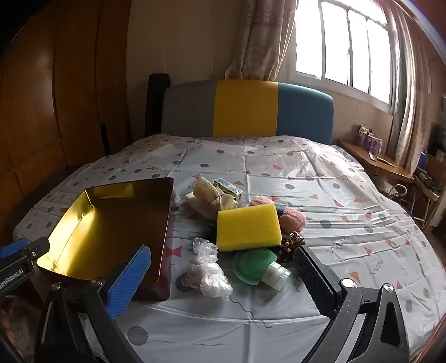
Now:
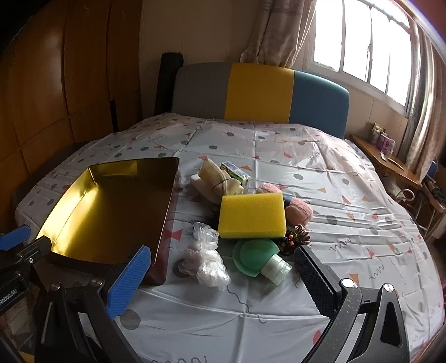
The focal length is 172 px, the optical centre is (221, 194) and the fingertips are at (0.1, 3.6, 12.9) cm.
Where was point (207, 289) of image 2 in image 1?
[211, 301]
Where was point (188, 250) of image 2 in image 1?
[189, 265]
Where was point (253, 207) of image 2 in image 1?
[248, 219]
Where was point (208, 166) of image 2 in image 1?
[202, 184]
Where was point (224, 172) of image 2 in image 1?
[218, 189]
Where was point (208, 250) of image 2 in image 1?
[208, 263]
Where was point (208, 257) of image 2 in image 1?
[209, 270]
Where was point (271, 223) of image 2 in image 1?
[266, 232]
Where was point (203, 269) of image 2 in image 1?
[206, 281]
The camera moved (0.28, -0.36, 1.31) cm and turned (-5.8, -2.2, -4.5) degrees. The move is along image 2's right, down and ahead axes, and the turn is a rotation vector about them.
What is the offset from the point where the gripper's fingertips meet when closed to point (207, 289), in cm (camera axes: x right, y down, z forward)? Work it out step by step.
In image 1: (211, 301)
Lens distortion: too large to triangulate
Depth ≈ 20.9 cm
Right of the camera ≈ -2.0 cm
Down from the camera ≈ 12.9 cm
Offset = (right, down, depth) - fingertips = (-2.0, 12.9, 20.9) - (0.1, 3.6, 12.9) = (-2.1, 9.3, 8.0) cm
Would the fingertips close on that exact spot? no
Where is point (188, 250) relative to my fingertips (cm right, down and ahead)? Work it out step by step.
In image 1: (189, 265)
Lens distortion: small
With the camera's turn undone = (189, 265) rotated by (5.8, 2.2, 4.5) degrees = (192, 243)
Parallax in y = 243 - 250 = -7 px, too small to triangulate
Depth ≈ 22.2 cm
Right of the camera ≈ -4.5 cm
Down from the camera ≈ 7.5 cm
Offset = (right, down, depth) - fingertips = (-4.5, 7.5, 22.2) - (0.1, 3.6, 12.9) = (-4.6, 3.9, 9.3) cm
Would the fingertips close on that exact spot? no
